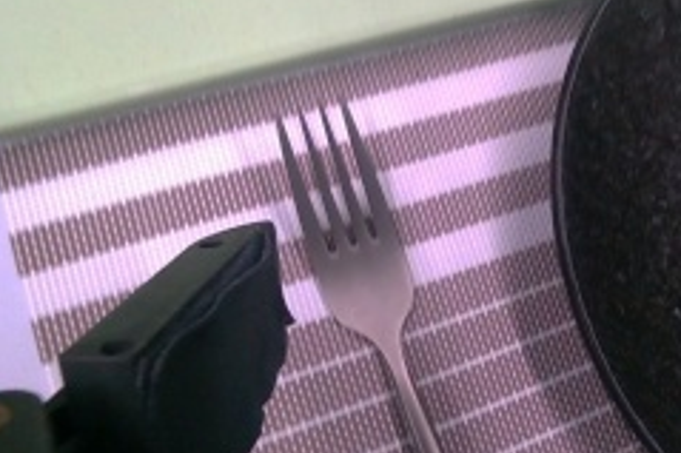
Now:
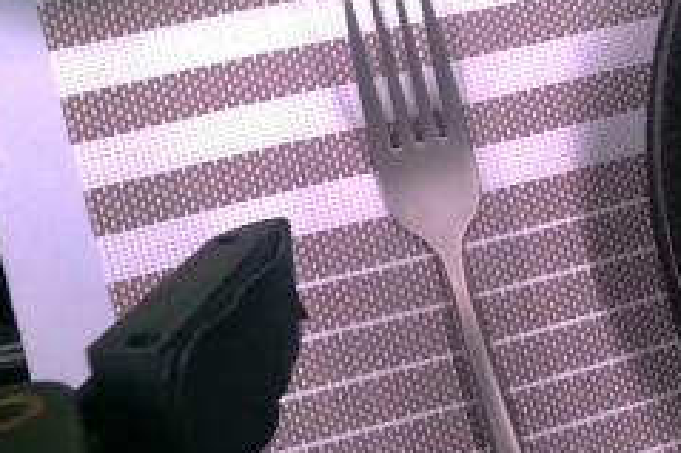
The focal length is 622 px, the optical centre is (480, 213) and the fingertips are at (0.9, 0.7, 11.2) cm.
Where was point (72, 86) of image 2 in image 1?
[22, 223]
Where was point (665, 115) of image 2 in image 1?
[567, 202]
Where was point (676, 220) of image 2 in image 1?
[588, 292]
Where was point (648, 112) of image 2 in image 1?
[553, 201]
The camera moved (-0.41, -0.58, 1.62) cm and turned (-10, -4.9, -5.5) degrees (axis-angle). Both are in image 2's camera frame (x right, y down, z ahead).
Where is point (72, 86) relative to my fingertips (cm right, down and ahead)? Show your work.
In image 1: (22, 223)
Lens distortion: small
Without the rotation = (22, 223) rotated by (10, 4.9, 5.5) degrees = (98, 76)
Parallax in x = 98 - 72 = 26 px
Pixels from centre = 98 - 480 = -382 px
Depth = (focal length · move right - pixels from centre · move ahead) / parallax = (622 · (-0.41) - (-382) · 1.62) / 26 = (-255.02 - (-618.84)) / 26 = 363.82 / 26 = 14.0 cm
Right of the camera = (x - centre x) · depth / focal length = (72 - 480) · 14.0 / 622 = -9.2 cm
Down from the camera = (y - centre y) · depth / focal length = (86 - 213) · 14.0 / 622 = -2.9 cm
From the fingertips = (right, down, depth) - fingertips = (-9.2, -2.9, 14.0) - (0.9, 0.7, 11.2) = (-10.1, -3.6, 2.8) cm
If I closed now, would that point be between the fingertips? no
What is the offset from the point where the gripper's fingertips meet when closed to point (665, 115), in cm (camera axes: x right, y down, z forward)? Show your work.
In image 1: (567, 202)
Lens distortion: small
Without the rotation = (567, 202) rotated by (10, 4.9, 5.5) degrees = (630, 102)
Parallax in x = 630 - 665 = -35 px
Pixels from centre = 630 - 480 = 150 px
Depth = (focal length · move right - pixels from centre · move ahead) / parallax = (622 · (-0.41) - 150 · 1.62) / (-35) = (-255.02 - 243) / (-35) = -498.02 / (-35) = 14.2 cm
Right of the camera = (x - centre x) · depth / focal length = (665 - 480) · 14.2 / 622 = 4.2 cm
Down from the camera = (y - centre y) · depth / focal length = (115 - 213) · 14.2 / 622 = -2.2 cm
From the fingertips = (right, down, depth) - fingertips = (4.2, -2.2, 14.2) - (0.9, 0.7, 11.2) = (3.3, -2.9, 3.0) cm
If I closed now, would that point be between the fingertips? no
